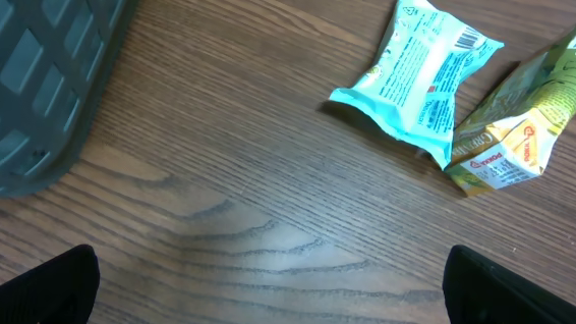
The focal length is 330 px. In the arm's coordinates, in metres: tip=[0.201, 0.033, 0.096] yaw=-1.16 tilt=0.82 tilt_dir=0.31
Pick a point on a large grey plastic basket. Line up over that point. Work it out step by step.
Large grey plastic basket: pixel (35, 17)
Going straight down, the gripper lands at: (243, 268)
Error right in the image ≈ -0.086 m
Error up in the image ≈ 0.085 m
Image right, in the arm's axes = (cos(yaw), sin(yaw)) = (cos(-1.16), sin(-1.16)) = (0.399, -0.917)
Image up, in the arm's axes = (-sin(yaw), cos(yaw)) = (0.917, 0.399)
Move = error right × image right + error up × image up = -0.086 × (0.399, -0.917) + 0.085 × (0.917, 0.399) = (0.044, 0.113) m
New position = tip + move = (0.201, 0.033) + (0.044, 0.113) = (0.245, 0.146) m
Distance to move = √(0.044² + 0.113²) = 0.121 m
Lined up before the move (within 0.02 m)? 0.121 ≥ 0.02, so no
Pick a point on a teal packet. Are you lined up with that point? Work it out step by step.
Teal packet: pixel (435, 50)
Going straight down, the gripper lands at: (243, 268)
Error right in the image ≈ 0.128 m
Error up in the image ≈ 0.145 m
Image right, in the arm's axes = (cos(yaw), sin(yaw)) = (cos(-1.16), sin(-1.16)) = (0.399, -0.917)
Image up, in the arm's axes = (-sin(yaw), cos(yaw)) = (0.917, 0.399)
Move = error right × image right + error up × image up = 0.128 × (0.399, -0.917) + 0.145 × (0.917, 0.399) = (0.184, -0.060) m
New position = tip + move = (0.201, 0.033) + (0.184, -0.060) = (0.385, -0.027) m
Distance to move = √(0.184² + (-0.060)²) = 0.194 m
Lined up (within 0.02 m)? 0.194 ≥ 0.02, so no
